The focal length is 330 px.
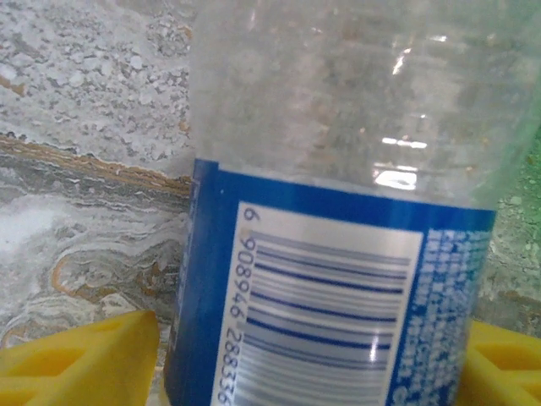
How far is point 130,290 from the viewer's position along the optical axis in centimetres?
9.3

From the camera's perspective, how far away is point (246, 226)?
0.194 ft

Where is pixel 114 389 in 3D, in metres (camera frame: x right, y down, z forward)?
(-0.034, 0.039, 0.069)

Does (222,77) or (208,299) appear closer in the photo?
(208,299)

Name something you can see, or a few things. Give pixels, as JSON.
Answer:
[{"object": "clear blue-labelled bottle", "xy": [338, 255]}]

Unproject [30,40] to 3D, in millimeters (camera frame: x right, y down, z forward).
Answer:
(-63, -42, 84)

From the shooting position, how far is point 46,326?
0.091 meters

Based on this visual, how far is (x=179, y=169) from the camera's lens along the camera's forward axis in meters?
0.093

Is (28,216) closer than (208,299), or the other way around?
(208,299)

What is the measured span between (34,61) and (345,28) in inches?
3.36

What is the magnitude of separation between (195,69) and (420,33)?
69mm

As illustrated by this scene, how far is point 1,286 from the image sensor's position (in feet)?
0.289

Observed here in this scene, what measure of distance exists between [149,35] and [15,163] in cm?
4.9

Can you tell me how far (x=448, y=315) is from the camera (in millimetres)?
58

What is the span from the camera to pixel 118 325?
8.0cm

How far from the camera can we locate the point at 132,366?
0.077 metres
